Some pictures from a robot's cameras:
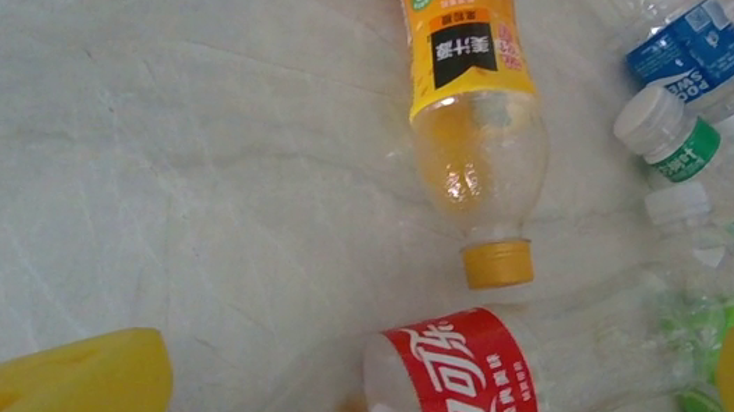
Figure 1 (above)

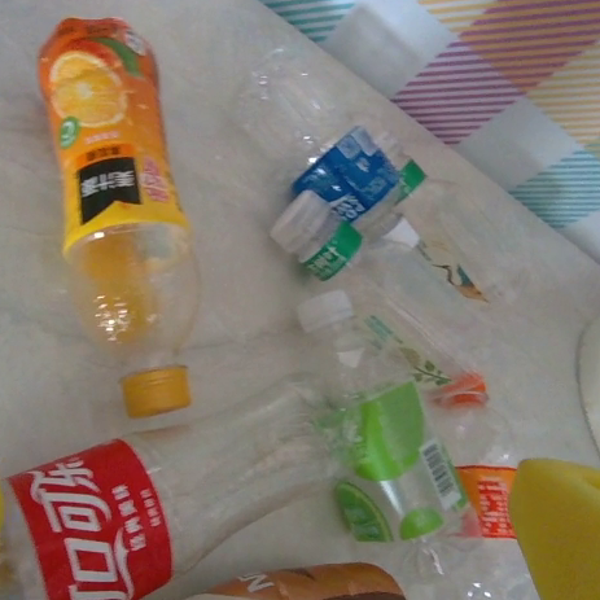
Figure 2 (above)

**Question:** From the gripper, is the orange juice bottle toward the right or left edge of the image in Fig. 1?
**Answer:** Right.

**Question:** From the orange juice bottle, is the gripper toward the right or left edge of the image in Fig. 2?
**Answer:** Right.

